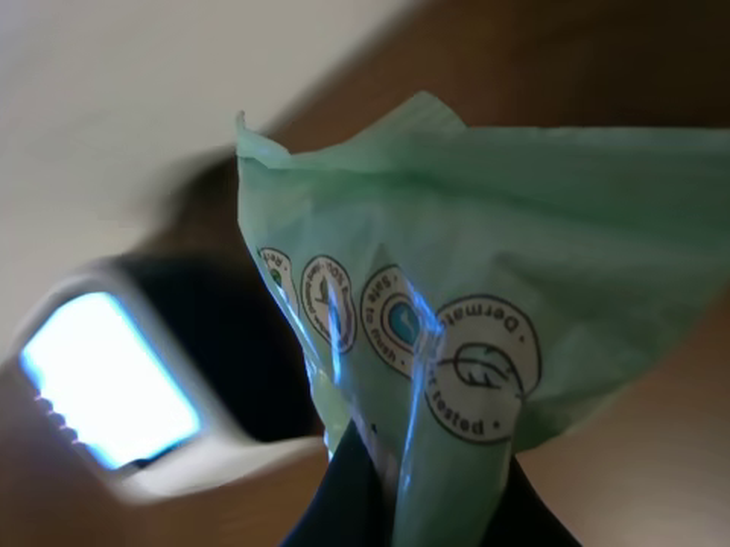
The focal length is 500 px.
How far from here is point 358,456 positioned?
0.074 meters

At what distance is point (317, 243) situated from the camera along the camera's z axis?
8.7cm

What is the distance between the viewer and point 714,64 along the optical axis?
145mm

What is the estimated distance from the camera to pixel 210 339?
221mm

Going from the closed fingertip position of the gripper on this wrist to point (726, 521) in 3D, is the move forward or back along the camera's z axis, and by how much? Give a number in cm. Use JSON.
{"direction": "forward", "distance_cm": 5.3}

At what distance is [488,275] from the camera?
0.214ft

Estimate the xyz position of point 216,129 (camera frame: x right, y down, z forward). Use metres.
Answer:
(-0.073, -0.071, 0.252)

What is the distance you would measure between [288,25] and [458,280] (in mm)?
172

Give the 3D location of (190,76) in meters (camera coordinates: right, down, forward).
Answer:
(-0.071, -0.081, 0.208)

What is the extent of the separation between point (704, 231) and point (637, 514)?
0.483ft

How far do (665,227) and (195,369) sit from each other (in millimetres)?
185

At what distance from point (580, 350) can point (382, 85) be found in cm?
19.1

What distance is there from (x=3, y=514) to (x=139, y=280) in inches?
20.83

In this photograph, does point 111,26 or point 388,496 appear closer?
point 388,496

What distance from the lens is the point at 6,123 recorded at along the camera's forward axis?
0.643 feet

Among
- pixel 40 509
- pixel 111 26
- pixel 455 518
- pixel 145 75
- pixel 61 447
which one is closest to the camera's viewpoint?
pixel 455 518

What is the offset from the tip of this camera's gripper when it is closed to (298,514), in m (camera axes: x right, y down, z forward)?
(-0.044, 0.097, 0.179)

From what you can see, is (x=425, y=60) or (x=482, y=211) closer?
(x=482, y=211)

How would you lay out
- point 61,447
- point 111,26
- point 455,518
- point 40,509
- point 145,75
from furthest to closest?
point 40,509
point 61,447
point 145,75
point 111,26
point 455,518

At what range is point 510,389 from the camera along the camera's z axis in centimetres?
6.1

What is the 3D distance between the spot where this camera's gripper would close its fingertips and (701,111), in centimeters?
14.2

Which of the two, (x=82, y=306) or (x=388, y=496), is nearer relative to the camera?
(x=388, y=496)

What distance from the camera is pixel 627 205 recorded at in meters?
0.062

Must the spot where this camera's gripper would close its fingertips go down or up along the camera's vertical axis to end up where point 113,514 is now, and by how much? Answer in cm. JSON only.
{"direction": "down", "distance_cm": 15.8}

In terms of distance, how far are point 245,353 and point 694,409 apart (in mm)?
181

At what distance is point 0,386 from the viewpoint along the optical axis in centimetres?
53.3

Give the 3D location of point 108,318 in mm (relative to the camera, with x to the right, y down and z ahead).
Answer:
(-104, 18, 210)
